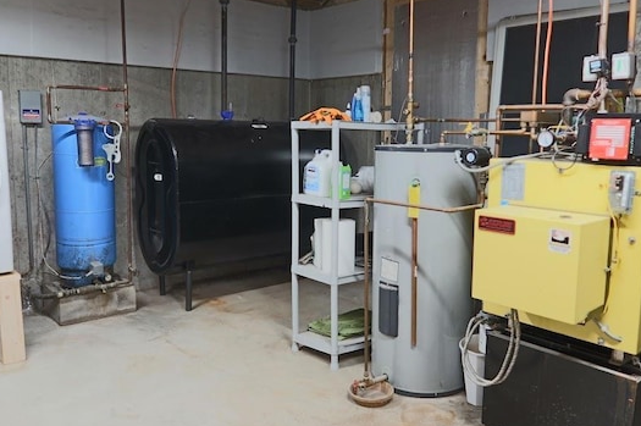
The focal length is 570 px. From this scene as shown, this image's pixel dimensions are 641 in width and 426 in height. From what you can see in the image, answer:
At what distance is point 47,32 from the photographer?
165 inches

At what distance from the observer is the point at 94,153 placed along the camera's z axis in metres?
3.92

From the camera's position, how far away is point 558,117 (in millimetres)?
2948

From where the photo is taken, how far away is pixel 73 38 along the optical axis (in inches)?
171

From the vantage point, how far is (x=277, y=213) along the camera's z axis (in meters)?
4.61

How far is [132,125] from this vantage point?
4717 millimetres

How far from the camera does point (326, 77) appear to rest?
5.58 meters

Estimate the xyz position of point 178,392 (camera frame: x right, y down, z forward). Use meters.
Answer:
(-0.73, 0.92, 2.96)

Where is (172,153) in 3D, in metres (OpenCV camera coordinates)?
(-1.04, -0.42, 4.04)

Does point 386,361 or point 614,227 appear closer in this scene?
point 614,227

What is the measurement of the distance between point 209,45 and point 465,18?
7.30 ft

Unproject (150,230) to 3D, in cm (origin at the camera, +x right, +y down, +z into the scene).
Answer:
(-131, 13, 441)

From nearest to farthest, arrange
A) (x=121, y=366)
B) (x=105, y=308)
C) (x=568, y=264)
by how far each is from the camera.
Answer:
(x=568, y=264)
(x=121, y=366)
(x=105, y=308)

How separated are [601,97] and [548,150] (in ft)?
0.99

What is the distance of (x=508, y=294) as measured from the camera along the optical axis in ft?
7.14

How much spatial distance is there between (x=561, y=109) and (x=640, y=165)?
0.49m

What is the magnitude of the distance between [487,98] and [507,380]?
2392 mm

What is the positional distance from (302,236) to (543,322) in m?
2.62

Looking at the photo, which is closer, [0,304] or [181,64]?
[0,304]

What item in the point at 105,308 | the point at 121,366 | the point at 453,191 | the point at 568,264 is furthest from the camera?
the point at 105,308

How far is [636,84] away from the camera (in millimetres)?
3381

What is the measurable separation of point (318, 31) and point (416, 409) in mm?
4008

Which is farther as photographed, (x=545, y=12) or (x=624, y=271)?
(x=545, y=12)
